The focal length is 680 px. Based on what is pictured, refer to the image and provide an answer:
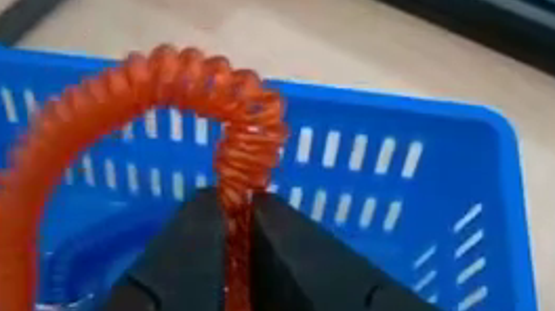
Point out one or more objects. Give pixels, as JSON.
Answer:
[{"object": "curly orange-red coil band", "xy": [247, 150]}]

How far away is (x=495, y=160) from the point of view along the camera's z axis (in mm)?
167

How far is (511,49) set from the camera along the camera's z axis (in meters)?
0.258

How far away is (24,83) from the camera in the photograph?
17.8 centimetres

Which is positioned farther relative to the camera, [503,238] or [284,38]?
[284,38]

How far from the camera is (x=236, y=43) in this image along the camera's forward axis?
0.257 m

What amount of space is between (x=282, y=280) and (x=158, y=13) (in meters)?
0.197

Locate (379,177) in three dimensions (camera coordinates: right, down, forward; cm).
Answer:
(2.7, 0.6, 19.3)

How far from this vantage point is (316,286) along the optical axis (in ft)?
0.250

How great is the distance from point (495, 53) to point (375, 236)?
9.5 cm

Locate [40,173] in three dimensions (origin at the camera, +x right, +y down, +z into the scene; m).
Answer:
(-0.039, 0.003, 0.110)

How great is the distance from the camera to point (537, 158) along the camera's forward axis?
0.238 m

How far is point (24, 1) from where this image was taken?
0.852 ft

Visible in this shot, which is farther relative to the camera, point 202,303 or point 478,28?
point 478,28

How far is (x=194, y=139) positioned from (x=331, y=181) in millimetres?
40

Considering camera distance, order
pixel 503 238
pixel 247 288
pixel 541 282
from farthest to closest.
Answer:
1. pixel 541 282
2. pixel 503 238
3. pixel 247 288

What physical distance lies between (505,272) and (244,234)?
0.075m

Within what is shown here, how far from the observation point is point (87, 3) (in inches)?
10.36
